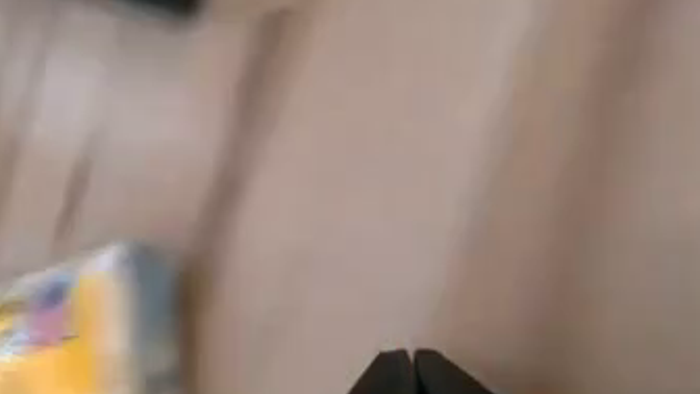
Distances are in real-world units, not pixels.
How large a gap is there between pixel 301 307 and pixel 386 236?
22mm

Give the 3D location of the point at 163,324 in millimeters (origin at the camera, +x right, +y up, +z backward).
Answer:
(-39, -26, -138)

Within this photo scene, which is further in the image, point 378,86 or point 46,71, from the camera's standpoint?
point 46,71

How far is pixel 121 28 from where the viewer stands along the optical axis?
0.550ft

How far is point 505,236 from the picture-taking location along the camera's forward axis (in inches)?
4.60

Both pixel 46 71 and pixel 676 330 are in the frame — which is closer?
pixel 676 330

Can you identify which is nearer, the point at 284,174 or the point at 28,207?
the point at 284,174

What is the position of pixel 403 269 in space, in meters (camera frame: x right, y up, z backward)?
(0.010, -0.014, -0.124)

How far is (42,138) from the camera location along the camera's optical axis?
0.174 m

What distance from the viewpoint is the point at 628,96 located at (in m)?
0.112

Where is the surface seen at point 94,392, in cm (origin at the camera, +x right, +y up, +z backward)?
(-5.0, -3.8, -12.8)

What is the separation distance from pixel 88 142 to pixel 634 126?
0.403ft

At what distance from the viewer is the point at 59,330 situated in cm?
13.5

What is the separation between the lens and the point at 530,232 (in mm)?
115

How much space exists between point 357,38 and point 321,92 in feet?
0.041

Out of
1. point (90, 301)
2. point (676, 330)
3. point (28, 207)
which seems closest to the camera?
point (676, 330)

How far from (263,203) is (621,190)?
6.9cm

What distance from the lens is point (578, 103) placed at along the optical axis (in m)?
0.116

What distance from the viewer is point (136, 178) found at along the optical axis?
157 mm

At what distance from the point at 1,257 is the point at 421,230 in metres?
0.115

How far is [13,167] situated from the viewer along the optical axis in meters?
0.177

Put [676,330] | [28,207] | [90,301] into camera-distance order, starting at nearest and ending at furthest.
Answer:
[676,330] → [90,301] → [28,207]

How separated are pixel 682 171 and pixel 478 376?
0.153ft
